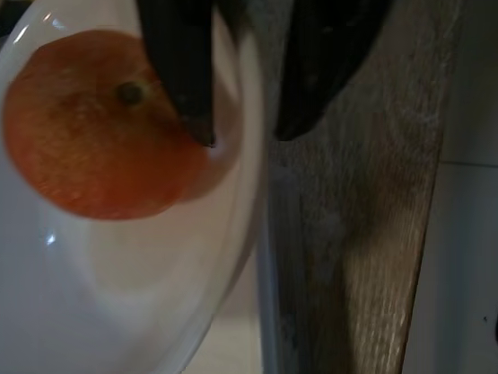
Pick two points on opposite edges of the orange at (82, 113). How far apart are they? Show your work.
Real size ≈ 5.8 cm
Edge pixels: (42, 46), (145, 216)
Apparent size = sqrt((145 - 42)^2 + (216 - 46)^2) = 199 px
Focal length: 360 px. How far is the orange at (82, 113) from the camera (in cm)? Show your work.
Depth = focal length * real size / apparent size = 360 * 5.8 / 199 = 10.5 cm
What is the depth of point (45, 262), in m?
0.178
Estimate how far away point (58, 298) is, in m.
0.168
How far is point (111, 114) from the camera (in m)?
0.100
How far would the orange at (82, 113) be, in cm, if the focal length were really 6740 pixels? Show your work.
Depth = focal length * real size / apparent size = 6740 * 5.8 / 199 = 196.4 cm
